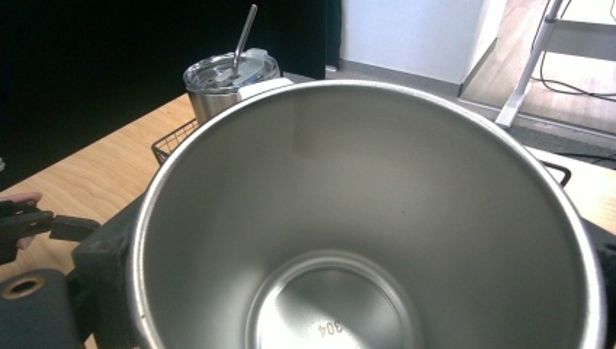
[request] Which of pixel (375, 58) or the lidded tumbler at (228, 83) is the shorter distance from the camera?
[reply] The lidded tumbler at (228, 83).
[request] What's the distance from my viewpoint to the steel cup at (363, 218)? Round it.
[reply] Around 11 centimeters.
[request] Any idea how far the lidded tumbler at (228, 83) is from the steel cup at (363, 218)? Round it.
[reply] Around 21 centimeters.
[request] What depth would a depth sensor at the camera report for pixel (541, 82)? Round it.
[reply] Around 185 centimeters.
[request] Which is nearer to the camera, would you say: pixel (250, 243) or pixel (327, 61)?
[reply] Pixel (250, 243).
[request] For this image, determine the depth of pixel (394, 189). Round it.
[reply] Around 10 centimeters.
